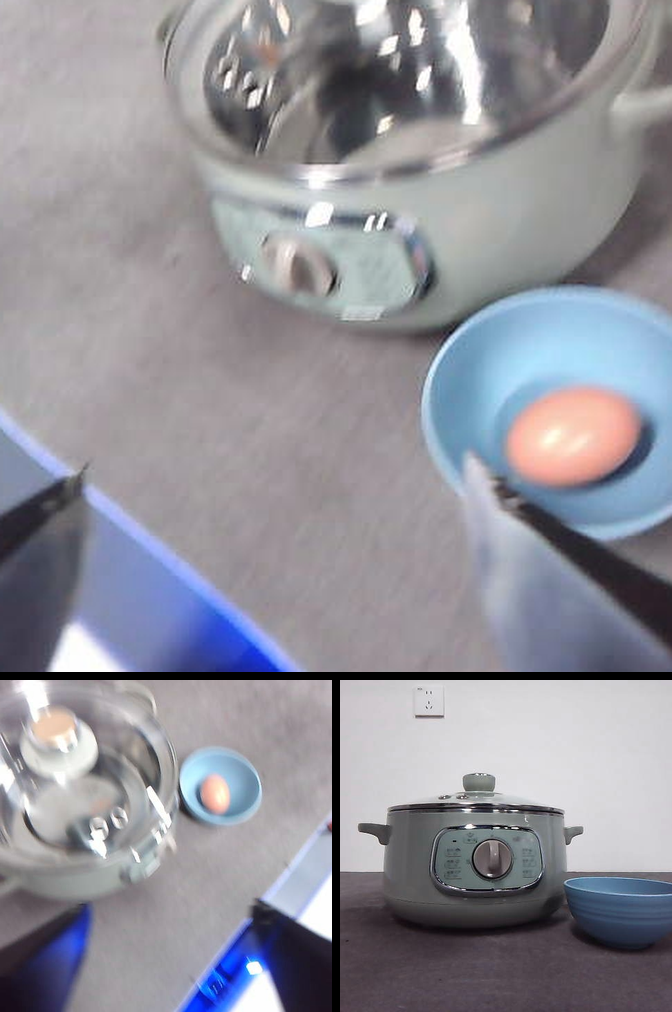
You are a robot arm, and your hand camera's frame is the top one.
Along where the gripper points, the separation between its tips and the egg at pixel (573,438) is 17.8cm.
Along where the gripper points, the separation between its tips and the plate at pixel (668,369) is 19.6cm.
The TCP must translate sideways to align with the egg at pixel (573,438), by 12.9cm right.
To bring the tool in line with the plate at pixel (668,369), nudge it right.
